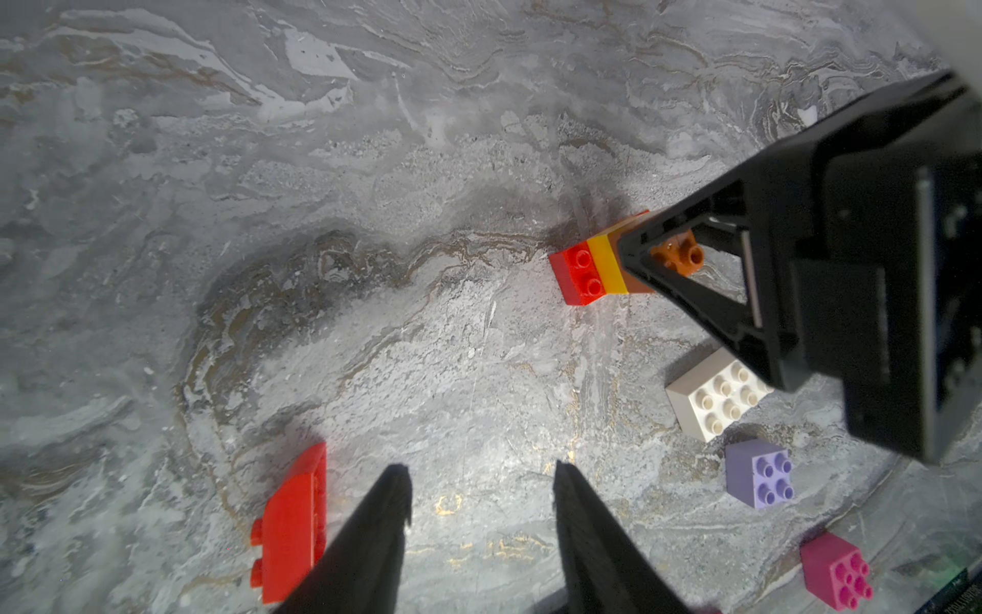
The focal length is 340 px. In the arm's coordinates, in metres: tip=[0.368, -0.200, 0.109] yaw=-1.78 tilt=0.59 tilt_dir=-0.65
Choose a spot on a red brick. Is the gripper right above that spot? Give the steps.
Red brick: at (294, 527)
Spot straight below the gripper: (435, 400)
Error right in the image ≈ -0.062 m
Error up in the image ≈ -0.037 m
Image right, in the arm's axes = (cos(yaw), sin(yaw)) = (cos(-1.78), sin(-1.78)) = (-0.208, -0.978)
Image up, in the arm's axes = (-sin(yaw), cos(yaw)) = (0.978, -0.208)
Move = error right * image right + error up * image up = -0.062 * (-0.208, -0.978) + (-0.037) * (0.978, -0.208) = (-0.023, 0.068) m
Target = tip + move = (0.368, -0.200) + (-0.023, 0.068) = (0.345, -0.132) m
Length of the move = sqrt((-0.023)^2 + 0.068^2) = 0.072 m
Lined up (within 0.02 m)? 0.072 >= 0.02, so no
